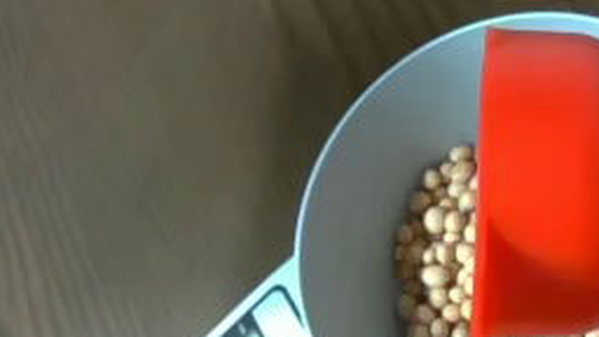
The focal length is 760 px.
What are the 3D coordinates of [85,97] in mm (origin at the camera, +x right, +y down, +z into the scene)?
(-103, -34, 417)

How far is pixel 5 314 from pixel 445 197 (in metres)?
0.244

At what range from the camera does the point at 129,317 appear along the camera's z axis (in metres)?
0.348

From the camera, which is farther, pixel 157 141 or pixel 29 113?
pixel 29 113

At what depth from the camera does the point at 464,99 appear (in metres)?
0.226

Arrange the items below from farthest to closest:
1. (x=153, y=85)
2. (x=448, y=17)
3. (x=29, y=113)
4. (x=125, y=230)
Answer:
1. (x=29, y=113)
2. (x=153, y=85)
3. (x=125, y=230)
4. (x=448, y=17)

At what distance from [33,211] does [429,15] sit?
215mm

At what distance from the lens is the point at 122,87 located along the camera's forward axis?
1.329 feet

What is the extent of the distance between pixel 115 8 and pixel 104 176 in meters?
0.096

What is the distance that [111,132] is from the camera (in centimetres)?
39.8

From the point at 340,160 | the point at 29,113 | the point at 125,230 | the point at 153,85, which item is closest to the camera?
the point at 340,160

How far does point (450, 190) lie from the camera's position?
9.21 inches

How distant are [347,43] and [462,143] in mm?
121

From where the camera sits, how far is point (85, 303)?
36.4 centimetres

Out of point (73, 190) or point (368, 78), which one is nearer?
point (368, 78)

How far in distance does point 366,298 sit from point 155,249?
0.155 meters

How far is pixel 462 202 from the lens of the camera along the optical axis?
22.8 cm

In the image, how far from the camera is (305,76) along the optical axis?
0.349 m

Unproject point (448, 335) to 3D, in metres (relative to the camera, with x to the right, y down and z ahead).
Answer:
(0.043, 0.048, 0.214)

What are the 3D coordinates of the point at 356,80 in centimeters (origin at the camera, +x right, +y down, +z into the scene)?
(2.6, -3.7, 33.3)

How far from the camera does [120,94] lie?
404 mm

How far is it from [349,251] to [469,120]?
54 millimetres
